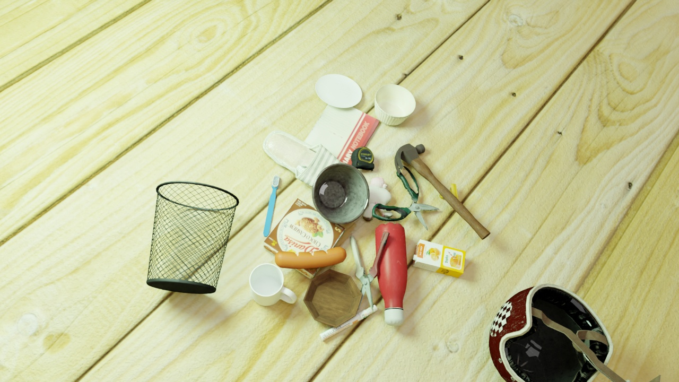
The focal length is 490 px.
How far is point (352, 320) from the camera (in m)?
1.103
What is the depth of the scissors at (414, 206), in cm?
124.2
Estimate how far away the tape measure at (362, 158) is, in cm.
128.4
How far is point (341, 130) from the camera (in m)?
1.321
